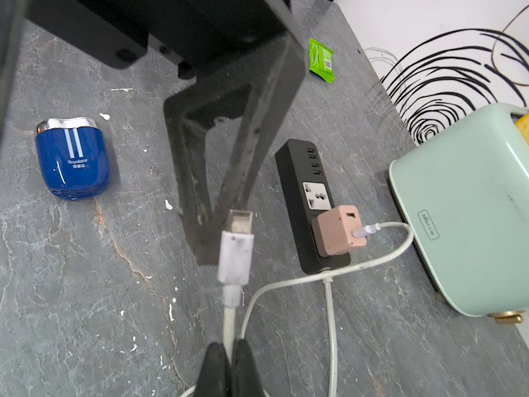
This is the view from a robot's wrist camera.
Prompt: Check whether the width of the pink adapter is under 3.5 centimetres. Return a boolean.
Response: false

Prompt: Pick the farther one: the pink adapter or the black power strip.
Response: the black power strip

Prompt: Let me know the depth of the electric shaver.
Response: 24.4 centimetres

